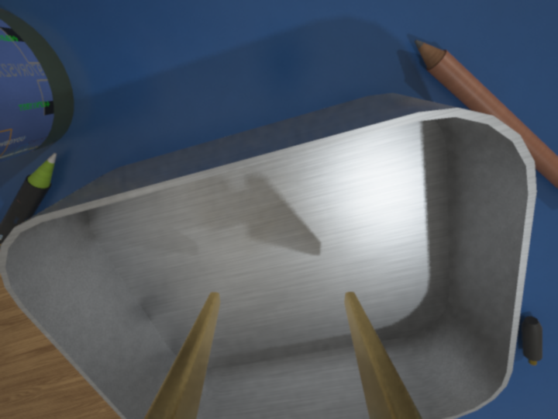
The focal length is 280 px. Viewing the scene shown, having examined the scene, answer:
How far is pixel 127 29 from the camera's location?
0.442 feet

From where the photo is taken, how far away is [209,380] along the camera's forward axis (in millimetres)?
232

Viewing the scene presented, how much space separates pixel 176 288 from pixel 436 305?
0.19 metres

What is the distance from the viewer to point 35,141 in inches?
5.41

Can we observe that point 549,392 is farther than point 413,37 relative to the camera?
Yes

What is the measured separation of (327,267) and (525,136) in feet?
0.42

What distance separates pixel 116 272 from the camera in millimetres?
195

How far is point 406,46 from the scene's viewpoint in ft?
0.45

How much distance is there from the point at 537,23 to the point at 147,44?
0.18 meters

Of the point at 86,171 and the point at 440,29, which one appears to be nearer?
the point at 440,29

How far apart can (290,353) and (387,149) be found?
0.579 feet

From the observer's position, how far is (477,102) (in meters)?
0.14

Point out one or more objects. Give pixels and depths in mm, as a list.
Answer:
- bin (294,262): 191 mm
- plug (532,340): 210 mm
- marker (28,198): 163 mm
- pen (486,104): 137 mm

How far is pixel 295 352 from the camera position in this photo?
23.1 cm

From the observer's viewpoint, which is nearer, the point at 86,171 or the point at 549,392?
the point at 86,171

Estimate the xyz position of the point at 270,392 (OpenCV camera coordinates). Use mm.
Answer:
(-6, 137, 212)

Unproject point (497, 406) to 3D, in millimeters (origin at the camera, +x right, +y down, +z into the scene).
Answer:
(205, 185, 266)

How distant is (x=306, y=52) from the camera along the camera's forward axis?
5.43 inches
